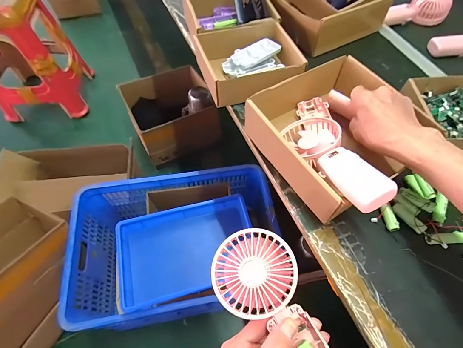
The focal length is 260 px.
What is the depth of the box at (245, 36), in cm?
47.1
